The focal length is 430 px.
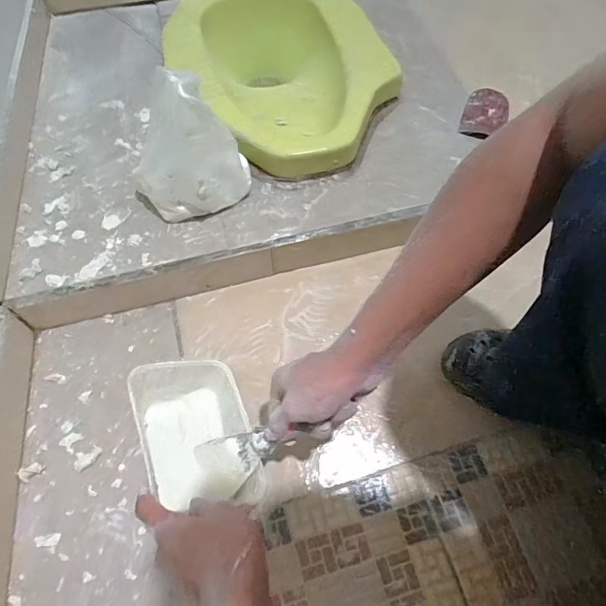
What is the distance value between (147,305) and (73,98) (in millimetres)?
395

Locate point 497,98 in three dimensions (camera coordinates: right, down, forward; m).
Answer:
(0.325, -0.343, 0.726)

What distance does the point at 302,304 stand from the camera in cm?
63.8

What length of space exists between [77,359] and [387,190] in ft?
1.64

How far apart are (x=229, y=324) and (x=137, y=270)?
0.14 metres

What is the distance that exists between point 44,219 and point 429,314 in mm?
539

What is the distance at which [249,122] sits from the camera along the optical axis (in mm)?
646

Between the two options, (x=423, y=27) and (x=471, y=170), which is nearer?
(x=471, y=170)

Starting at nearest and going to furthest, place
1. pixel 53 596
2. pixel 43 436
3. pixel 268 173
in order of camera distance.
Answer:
pixel 53 596 < pixel 43 436 < pixel 268 173

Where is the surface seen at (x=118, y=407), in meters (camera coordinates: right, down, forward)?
(-0.240, 0.136, 0.564)

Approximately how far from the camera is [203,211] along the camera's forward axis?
1.967 ft

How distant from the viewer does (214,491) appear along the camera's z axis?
481 millimetres

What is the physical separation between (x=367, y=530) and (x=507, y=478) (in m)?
0.19

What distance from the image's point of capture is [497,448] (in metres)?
0.55

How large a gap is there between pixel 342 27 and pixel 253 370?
587 mm

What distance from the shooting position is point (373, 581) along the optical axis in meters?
0.49

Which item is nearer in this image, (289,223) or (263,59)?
(289,223)

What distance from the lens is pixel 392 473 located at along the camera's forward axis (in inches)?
21.31

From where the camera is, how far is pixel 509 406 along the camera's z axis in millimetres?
546

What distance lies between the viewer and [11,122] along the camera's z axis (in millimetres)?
645

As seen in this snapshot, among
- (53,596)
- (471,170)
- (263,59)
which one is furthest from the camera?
(263,59)

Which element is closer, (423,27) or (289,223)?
(289,223)

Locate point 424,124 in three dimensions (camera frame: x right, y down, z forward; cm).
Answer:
(19.9, -29.2, 70.9)
